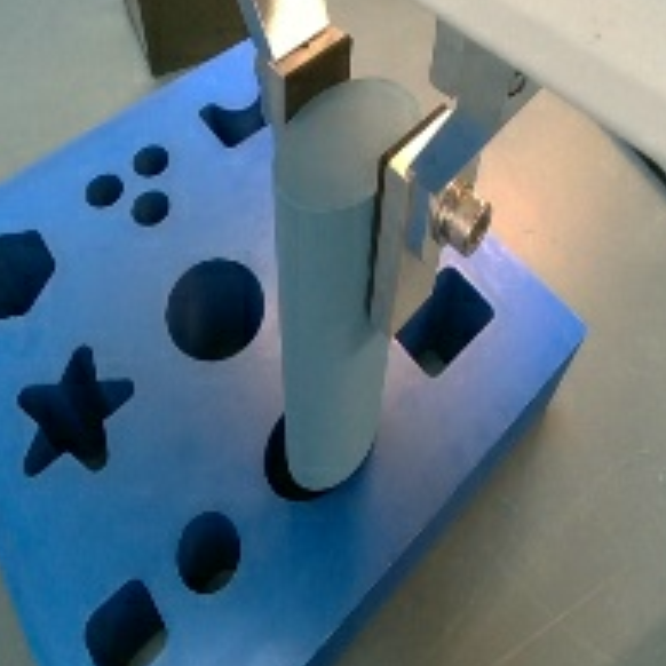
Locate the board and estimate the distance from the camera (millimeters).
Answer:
(94,554), 183 millimeters

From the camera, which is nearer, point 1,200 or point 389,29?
point 1,200

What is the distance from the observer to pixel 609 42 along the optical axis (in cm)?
6.5

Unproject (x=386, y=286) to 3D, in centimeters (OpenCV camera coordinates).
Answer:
(1.3, -0.8, 12.9)

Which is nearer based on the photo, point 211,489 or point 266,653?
point 266,653

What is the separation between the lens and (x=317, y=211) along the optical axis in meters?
0.12

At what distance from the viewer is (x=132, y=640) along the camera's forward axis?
20.3 centimetres

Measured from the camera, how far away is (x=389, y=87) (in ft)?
0.45

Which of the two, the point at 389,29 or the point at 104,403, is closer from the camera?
the point at 104,403

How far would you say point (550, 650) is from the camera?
22.4 cm

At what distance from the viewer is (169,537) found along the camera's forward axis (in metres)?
0.19

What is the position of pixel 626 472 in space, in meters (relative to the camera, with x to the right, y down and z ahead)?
(0.143, 0.051, 0.263)

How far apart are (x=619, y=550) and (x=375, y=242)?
191 mm

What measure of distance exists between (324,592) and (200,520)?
49 millimetres

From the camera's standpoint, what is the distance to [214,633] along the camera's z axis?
0.572 feet

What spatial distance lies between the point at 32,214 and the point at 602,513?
0.957ft

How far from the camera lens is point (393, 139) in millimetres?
129

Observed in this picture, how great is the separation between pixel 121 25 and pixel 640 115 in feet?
1.43
